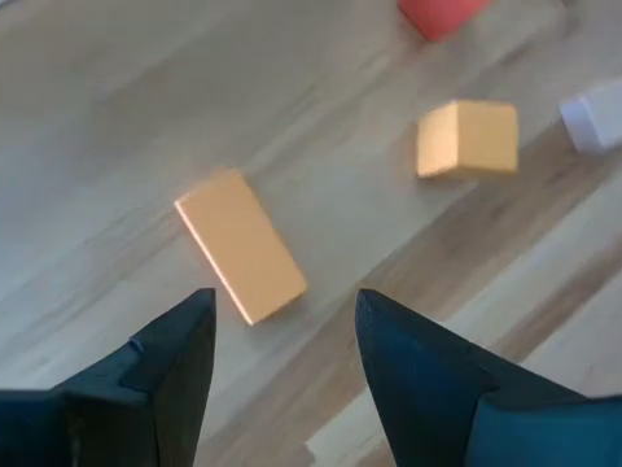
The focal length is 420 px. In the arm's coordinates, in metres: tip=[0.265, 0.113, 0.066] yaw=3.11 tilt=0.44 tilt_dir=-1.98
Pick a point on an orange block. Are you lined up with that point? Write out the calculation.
Orange block: at (240, 244)
Where the gripper would land: (251, 292)
Offset right in the image ≈ -0.005 m
Offset up in the image ≈ 0.020 m
Image right, in the arm's axes = (cos(yaw), sin(yaw)) = (cos(3.11), sin(3.11)) = (-1.000, 0.032)
Image up, in the arm's axes = (-sin(yaw), cos(yaw)) = (-0.032, -1.000)
Move = offset right * image right + offset up * image up = -0.005 * (-1.000, 0.032) + 0.020 * (-0.032, -1.000) = (0.004, -0.020) m
Goal = tip + move = (0.265, 0.113) + (0.004, -0.020) = (0.269, 0.093) m
Length of the move = sqrt(0.004^2 + (-0.020)^2) = 0.02040 m
Lined up (within 0.02 m)? 0.02040 >= 0.02, so no
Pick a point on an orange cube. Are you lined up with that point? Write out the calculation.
Orange cube: at (464, 138)
Where the gripper would land: (251, 292)
Offset right in the image ≈ 0.090 m
Offset up in the image ≈ 0.066 m
Image right, in the arm's axes = (cos(yaw), sin(yaw)) = (cos(3.11), sin(3.11)) = (-1.000, 0.032)
Image up, in the arm's axes = (-sin(yaw), cos(yaw)) = (-0.032, -1.000)
Move = offset right * image right + offset up * image up = 0.090 * (-1.000, 0.032) + 0.066 * (-0.032, -1.000) = (-0.092, -0.063) m
Goal = tip + move = (0.265, 0.113) + (-0.092, -0.063) = (0.173, 0.050) m
Length of the move = sqrt((-0.092)^2 + (-0.063)^2) = 0.112 m
Lined up (within 0.02 m)? 0.112 >= 0.02, so no
